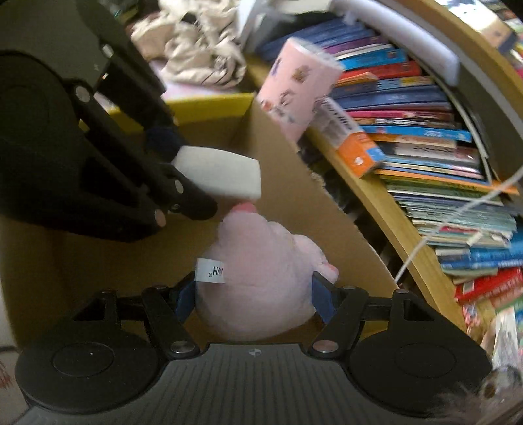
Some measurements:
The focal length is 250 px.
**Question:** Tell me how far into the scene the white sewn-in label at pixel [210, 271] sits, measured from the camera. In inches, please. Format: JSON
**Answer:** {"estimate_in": 4.1}

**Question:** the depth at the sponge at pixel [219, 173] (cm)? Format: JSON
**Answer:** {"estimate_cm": 13.8}

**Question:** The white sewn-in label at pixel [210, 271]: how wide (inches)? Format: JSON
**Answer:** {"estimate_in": 0.4}

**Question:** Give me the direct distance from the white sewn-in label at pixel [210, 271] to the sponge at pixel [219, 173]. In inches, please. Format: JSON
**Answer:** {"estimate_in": 2.4}

